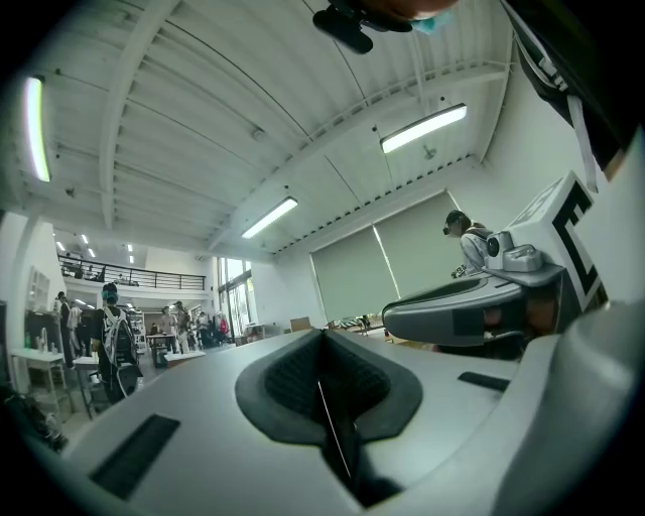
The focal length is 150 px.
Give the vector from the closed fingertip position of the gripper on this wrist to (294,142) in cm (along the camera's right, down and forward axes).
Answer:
(-34.4, -145.9, 152.9)

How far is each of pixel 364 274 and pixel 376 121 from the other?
3.045 meters

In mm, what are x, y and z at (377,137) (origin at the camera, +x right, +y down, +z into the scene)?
(795, -1680, 1791)

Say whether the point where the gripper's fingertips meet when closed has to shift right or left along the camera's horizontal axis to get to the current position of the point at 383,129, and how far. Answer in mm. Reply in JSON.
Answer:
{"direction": "right", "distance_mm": 843}

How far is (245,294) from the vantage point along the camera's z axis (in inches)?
210.12

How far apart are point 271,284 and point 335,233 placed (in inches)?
102.92

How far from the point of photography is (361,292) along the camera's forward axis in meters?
3.591

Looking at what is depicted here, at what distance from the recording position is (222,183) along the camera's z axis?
1.859 m

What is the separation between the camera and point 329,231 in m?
3.934

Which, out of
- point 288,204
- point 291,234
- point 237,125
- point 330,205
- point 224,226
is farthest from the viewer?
point 291,234

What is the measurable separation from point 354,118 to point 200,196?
7.868 ft

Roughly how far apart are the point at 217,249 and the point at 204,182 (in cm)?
188.0

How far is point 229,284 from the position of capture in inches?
218.69

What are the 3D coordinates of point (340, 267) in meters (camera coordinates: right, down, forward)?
(0.473, 0.326, 3.892)

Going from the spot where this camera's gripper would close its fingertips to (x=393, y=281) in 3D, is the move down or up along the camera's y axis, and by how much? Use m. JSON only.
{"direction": "down", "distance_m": 0.566}

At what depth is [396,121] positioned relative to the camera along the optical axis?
5.099 ft

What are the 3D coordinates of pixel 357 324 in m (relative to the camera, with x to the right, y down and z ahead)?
(0.787, 1.534, 3.162)

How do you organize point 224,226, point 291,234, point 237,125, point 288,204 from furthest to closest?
point 291,234, point 224,226, point 288,204, point 237,125

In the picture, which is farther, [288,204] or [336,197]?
[336,197]

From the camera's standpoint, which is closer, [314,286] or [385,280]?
[385,280]

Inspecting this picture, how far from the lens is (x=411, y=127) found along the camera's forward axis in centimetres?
128.4

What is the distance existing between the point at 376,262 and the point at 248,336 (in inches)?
179.48

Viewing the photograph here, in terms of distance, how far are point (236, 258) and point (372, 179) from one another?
11.944 ft

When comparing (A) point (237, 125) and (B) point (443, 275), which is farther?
(B) point (443, 275)

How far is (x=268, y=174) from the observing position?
2002mm

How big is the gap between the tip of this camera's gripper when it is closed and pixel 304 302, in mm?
4252

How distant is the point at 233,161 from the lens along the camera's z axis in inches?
63.53
